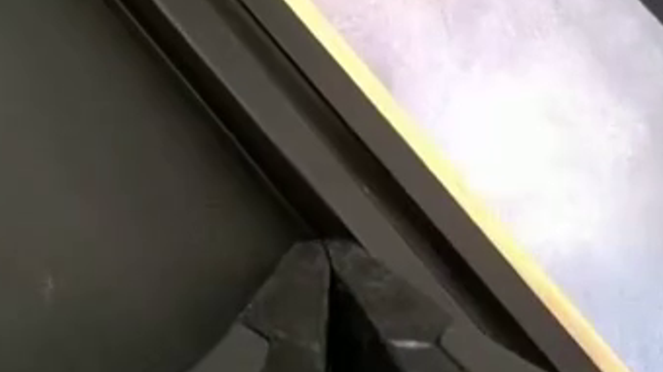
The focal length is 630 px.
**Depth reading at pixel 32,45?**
0.106 metres

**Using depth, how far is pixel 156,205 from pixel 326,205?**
0.029 metres

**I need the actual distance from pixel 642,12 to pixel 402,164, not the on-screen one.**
1.172 metres

